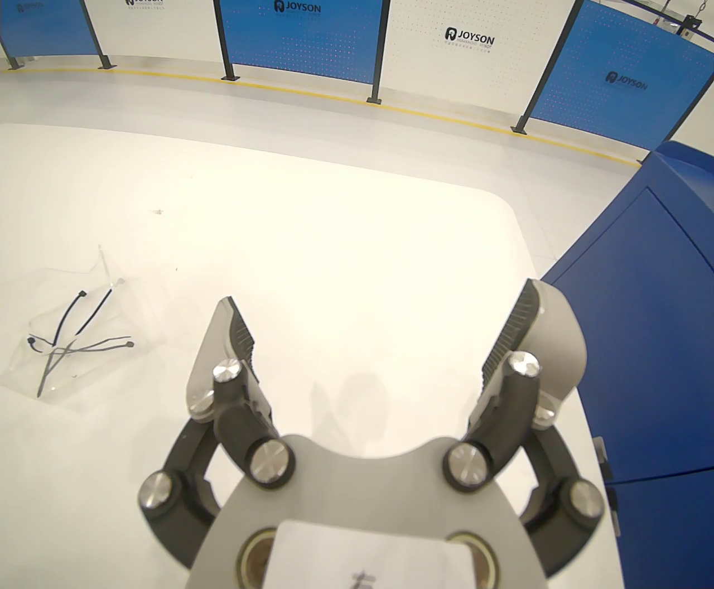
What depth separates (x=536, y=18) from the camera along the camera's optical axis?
74.68 inches

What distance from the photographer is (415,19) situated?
2029mm

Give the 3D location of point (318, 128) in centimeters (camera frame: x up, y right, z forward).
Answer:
(122.3, -41.3, 207.2)

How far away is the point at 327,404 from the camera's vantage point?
20.7 centimetres

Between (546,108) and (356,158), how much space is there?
6.176 ft

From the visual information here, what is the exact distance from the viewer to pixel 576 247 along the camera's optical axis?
1.234ft

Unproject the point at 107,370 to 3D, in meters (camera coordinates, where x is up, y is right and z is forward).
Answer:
(-0.070, -0.212, 0.194)

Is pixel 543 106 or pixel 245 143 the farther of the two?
pixel 543 106

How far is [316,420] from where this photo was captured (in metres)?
0.199

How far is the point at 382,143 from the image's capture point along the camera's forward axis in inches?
80.30

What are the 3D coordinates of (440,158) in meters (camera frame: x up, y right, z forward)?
(0.938, 0.533, 2.003)

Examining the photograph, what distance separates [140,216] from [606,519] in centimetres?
53.5

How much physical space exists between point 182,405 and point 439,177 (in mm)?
1932

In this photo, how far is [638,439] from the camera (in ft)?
0.752

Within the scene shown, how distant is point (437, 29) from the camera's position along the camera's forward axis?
6.762 feet

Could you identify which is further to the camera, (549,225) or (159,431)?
(549,225)

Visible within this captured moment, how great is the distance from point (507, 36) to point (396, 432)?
2.955 m

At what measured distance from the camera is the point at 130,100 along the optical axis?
6.775ft

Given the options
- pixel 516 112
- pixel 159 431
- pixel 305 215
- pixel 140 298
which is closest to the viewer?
pixel 159 431

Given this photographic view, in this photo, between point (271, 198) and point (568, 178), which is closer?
point (271, 198)

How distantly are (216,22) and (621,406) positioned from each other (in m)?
3.533

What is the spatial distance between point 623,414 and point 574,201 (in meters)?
2.139

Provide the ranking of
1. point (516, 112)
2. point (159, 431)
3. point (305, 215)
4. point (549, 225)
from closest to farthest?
point (159, 431), point (305, 215), point (549, 225), point (516, 112)
